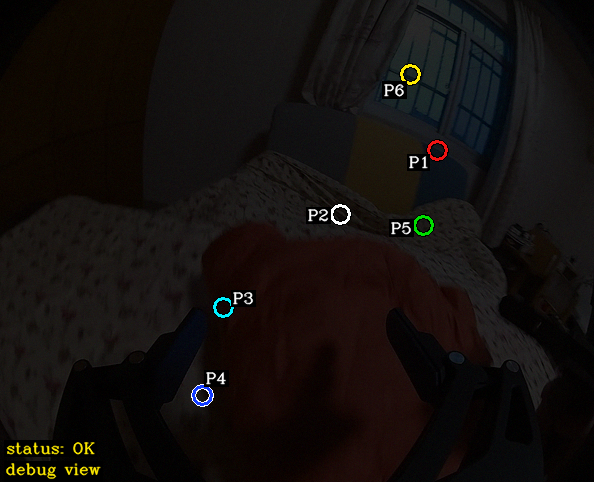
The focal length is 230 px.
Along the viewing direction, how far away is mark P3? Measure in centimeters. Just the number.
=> 20.0
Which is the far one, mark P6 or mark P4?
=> mark P6
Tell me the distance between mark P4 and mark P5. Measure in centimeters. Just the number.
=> 117.0
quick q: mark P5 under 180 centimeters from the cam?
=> yep
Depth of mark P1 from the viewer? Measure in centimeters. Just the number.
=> 100.8
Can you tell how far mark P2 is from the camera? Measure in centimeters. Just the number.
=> 100.1
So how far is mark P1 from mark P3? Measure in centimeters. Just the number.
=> 130.5
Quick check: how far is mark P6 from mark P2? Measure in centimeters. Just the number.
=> 121.3
